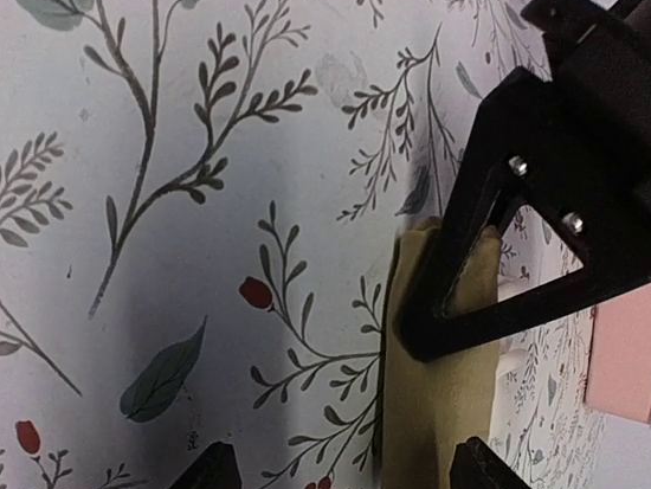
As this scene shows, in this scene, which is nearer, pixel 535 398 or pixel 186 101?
pixel 186 101

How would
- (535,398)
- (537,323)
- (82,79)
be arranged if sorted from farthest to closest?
(535,398) > (537,323) > (82,79)

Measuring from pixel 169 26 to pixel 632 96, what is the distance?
0.357 ft

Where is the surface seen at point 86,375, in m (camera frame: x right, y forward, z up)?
(-0.055, 0.078, -0.029)

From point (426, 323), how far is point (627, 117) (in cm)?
8.1

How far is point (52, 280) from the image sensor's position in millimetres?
74

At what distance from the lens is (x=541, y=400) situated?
25.3 cm

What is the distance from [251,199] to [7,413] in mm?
82

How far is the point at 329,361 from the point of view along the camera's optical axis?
123 mm

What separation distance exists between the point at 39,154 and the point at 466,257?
0.117 meters

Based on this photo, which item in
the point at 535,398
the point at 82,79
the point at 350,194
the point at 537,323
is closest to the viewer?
the point at 82,79

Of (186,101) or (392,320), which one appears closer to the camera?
(186,101)

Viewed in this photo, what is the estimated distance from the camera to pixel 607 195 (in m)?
0.082

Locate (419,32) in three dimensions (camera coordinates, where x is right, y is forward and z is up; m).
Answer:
(0.039, 0.152, 0.090)

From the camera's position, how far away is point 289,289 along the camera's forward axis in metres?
0.114

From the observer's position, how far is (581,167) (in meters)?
0.086

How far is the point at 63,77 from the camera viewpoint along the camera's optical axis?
7.3 centimetres

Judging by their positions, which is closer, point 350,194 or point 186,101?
point 186,101

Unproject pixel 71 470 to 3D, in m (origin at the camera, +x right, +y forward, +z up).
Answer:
(-0.061, 0.073, -0.053)

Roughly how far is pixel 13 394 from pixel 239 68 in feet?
0.325

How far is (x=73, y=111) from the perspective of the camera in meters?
0.075

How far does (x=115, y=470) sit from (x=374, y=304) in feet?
0.314

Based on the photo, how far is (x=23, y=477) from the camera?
0.065 metres
